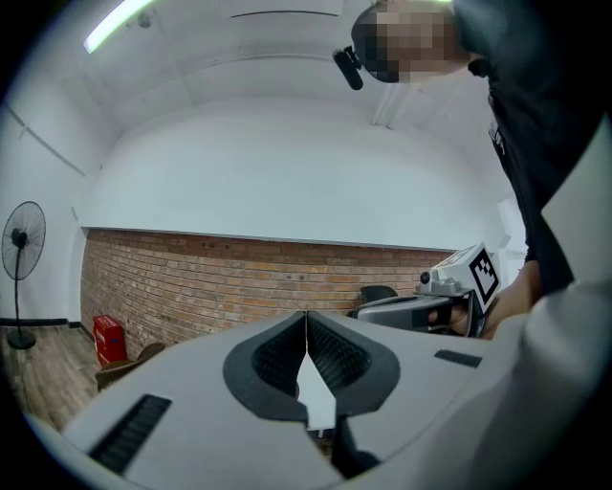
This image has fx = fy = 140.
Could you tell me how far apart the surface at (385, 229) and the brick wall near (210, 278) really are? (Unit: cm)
126cm
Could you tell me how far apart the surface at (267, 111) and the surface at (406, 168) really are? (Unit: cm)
148cm
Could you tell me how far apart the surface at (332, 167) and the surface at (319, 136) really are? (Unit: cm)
37cm
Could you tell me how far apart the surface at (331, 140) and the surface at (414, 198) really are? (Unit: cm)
87cm
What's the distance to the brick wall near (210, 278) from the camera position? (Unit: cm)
88cm
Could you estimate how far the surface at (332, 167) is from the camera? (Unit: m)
1.01m
